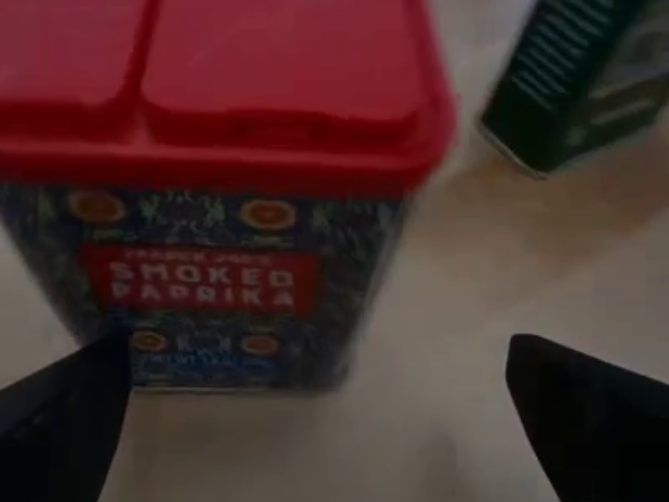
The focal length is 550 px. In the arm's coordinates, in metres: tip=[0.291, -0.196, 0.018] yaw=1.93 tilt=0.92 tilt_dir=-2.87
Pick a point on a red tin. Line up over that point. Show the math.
Red tin: at (192, 159)
Where the gripper would land: (322, 361)
Gap right in the picture ≈ -0.025 m
Gap up in the picture ≈ 0.002 m
Picture right, in the arm's axes = (cos(yaw), sin(yaw)) = (cos(1.93), sin(1.93)) = (-0.352, 0.936)
Picture up, in the arm's axes = (-sin(yaw), cos(yaw)) = (-0.936, -0.352)
Move = gap right × picture right + gap up × picture up = -0.025 × (-0.352, 0.936) + 0.002 × (-0.936, -0.352) = (0.007, -0.024) m
Target = tip + move = (0.291, -0.196) + (0.007, -0.024) = (0.298, -0.220) m
Length of the move = √(0.007² + (-0.024)²) = 0.025 m
Lined up already (within 0.02 m)? 0.025 ≥ 0.02, so no
